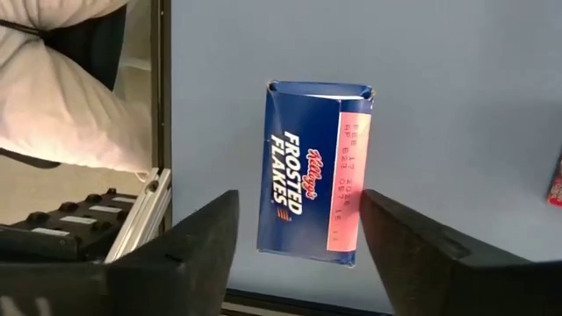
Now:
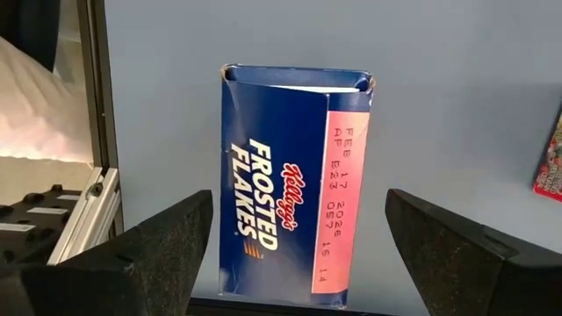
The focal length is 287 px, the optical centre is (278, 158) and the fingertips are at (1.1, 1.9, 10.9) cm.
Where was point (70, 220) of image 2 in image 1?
[131, 213]
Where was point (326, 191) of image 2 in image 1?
[338, 170]
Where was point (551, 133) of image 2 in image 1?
out of view
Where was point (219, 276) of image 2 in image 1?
[258, 236]
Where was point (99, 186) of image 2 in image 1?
[155, 183]
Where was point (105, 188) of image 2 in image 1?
[161, 184]
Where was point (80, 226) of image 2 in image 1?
[139, 215]
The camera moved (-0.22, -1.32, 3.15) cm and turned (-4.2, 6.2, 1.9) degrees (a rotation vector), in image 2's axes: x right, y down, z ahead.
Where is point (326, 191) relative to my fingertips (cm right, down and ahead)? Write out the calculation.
Match in image 1: (338, 170)
Lens distortion: small
With the camera's turn undone = (338, 170) rotated by (4.2, -6.2, -1.9) degrees = (306, 147)
Parallax in y = 147 - 191 = -44 px
Pixels from centre = 147 - 158 = -11 px
Depth = (focal length * move down - pixels from centre * move ahead) / parallax = (287 * (-1.32) - (-11) * 3.15) / (-44) = (-378.84 - (-34.65)) / (-44) = -344.19 / (-44) = 7.8 cm
Right of the camera = (x - centre x) * depth / focal length = (326 - 278) * 7.8 / 287 = 1.3 cm
Down from the camera = (y - centre y) * depth / focal length = (191 - 158) * 7.8 / 287 = 0.9 cm
From the fingertips = (right, down, depth) - fingertips = (1.3, 0.9, 7.8) - (1.1, 1.9, 10.9) = (0.2, -1.0, -3.1) cm
Between the fingers? no
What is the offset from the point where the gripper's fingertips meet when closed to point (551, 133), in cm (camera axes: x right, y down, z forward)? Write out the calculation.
Match in image 1: out of view, so can't triangulate
Estimated depth ≈ 18.4 cm
Right of the camera ≈ 17.8 cm
Down from the camera ≈ -1.6 cm
From the fingertips = (right, down, depth) - fingertips = (17.8, -1.6, 18.4) - (1.1, 1.9, 10.9) = (16.7, -3.5, 7.5) cm
Between the fingers? no
